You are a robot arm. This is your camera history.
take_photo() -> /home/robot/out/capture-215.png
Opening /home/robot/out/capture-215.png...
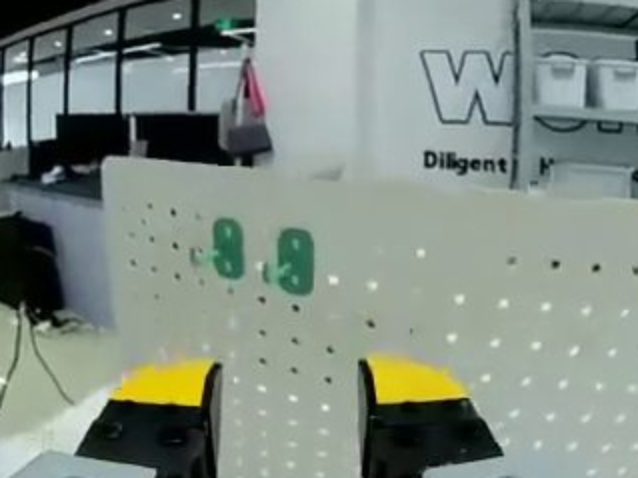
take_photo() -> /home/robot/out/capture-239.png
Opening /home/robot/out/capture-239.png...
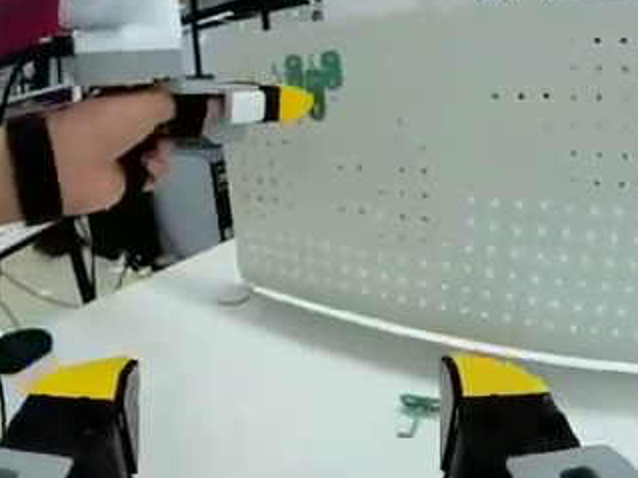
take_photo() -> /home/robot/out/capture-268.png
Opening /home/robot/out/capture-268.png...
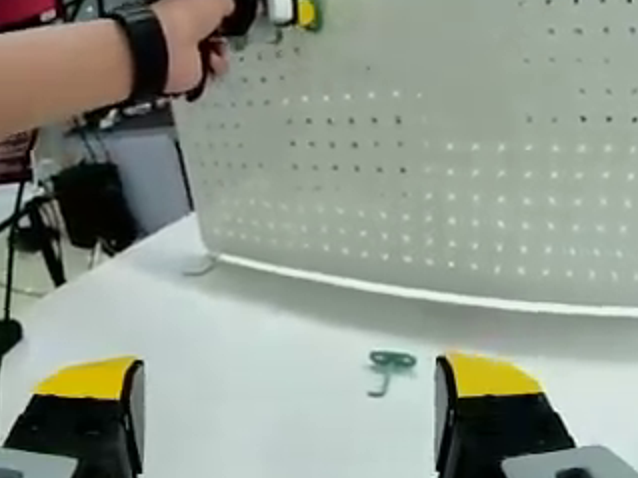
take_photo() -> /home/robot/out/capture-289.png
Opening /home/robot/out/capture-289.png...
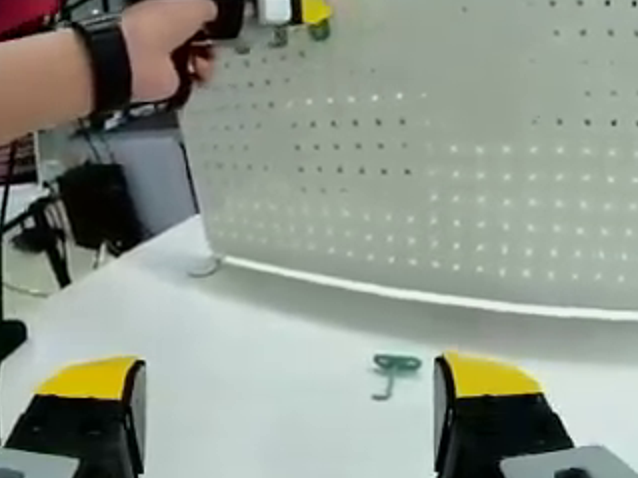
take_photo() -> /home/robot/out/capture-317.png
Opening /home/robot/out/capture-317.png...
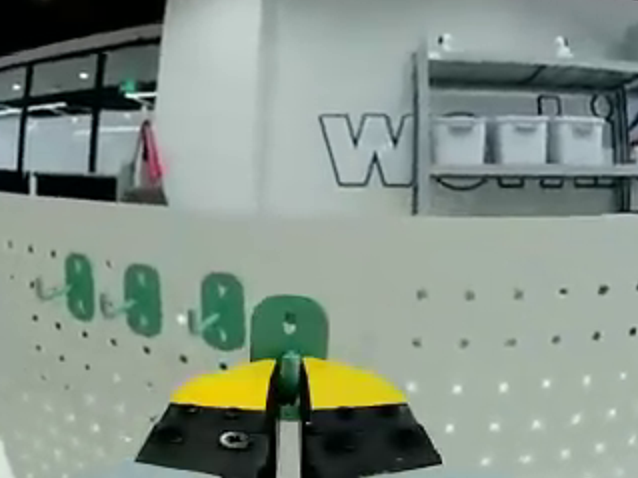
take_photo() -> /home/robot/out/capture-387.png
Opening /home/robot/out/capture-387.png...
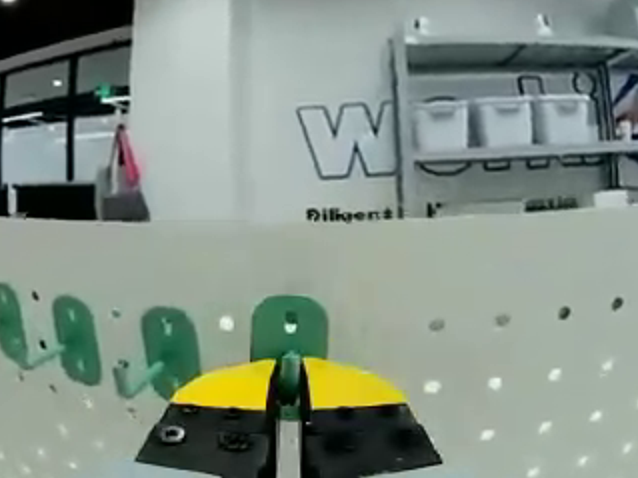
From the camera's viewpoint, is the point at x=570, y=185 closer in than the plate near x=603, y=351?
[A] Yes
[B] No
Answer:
B
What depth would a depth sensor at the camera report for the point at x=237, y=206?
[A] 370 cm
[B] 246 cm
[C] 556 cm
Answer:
B
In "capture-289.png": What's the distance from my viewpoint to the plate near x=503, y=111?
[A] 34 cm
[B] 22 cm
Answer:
A
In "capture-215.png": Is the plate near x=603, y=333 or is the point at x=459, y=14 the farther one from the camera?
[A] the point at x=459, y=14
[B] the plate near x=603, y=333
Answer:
A
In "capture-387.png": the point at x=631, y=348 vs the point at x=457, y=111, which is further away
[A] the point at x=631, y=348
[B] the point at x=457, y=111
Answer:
B
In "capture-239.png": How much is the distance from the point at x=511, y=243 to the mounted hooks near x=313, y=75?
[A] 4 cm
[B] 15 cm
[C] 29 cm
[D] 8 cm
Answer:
C
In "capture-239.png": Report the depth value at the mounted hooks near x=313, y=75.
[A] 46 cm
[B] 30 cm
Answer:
A
